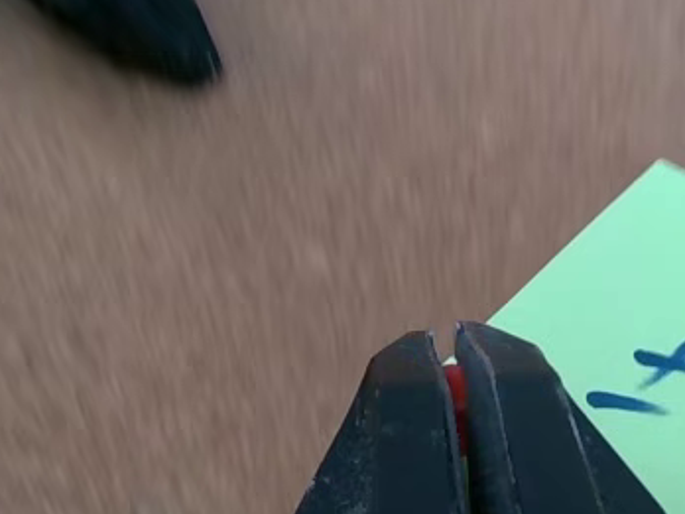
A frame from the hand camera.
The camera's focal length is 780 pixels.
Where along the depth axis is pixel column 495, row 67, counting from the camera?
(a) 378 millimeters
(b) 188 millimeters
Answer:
b
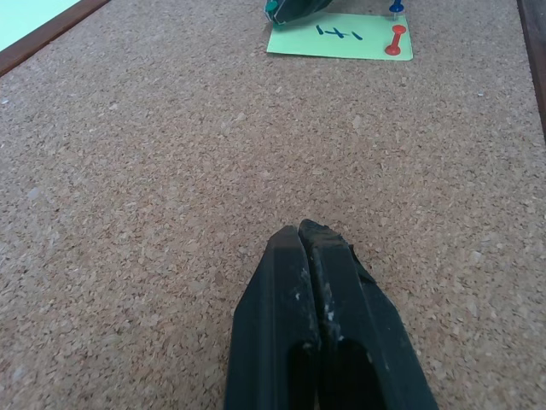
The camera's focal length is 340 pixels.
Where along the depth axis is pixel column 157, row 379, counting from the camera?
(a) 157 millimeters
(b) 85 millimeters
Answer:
b
